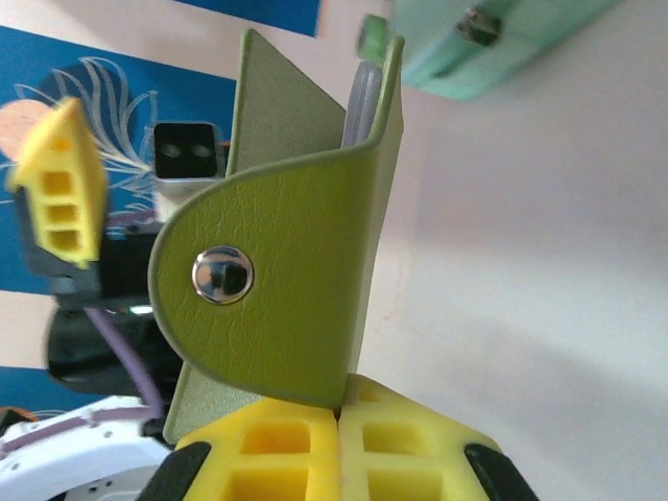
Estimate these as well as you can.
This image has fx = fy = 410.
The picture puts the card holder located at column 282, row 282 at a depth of 7 centimetres.
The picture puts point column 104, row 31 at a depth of 66 centimetres.
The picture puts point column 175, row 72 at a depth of 69 centimetres.
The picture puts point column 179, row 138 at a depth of 25 centimetres.
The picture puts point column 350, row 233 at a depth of 7 centimetres.
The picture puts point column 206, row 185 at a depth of 25 centimetres.
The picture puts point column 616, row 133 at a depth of 25 centimetres.
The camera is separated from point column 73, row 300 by 18 centimetres.
